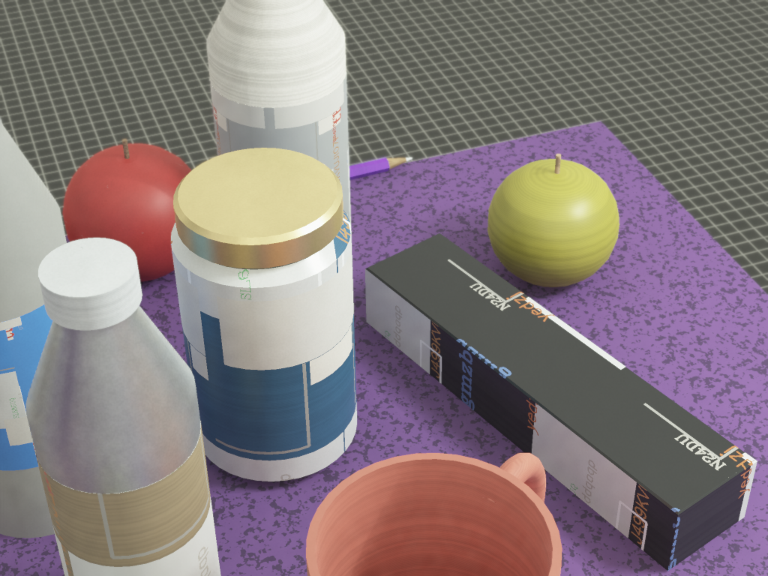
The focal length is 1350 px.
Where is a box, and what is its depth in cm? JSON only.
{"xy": [562, 400], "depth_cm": 57.3}
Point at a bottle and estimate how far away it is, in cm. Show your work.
Pixel: (117, 425)
Endpoints: (29, 423), (197, 401)
Apparent size = √((197 − 29)² + (423 − 401)²) = 169 px
Real size ≈ 5.4 cm
Depth = focal length × real size ÷ apparent size = 1350 × 5.4 ÷ 169 = 43.1 cm
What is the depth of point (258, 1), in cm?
60.8
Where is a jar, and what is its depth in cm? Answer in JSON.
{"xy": [268, 310], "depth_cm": 51.9}
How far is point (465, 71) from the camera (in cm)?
222.4
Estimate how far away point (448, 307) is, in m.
0.62
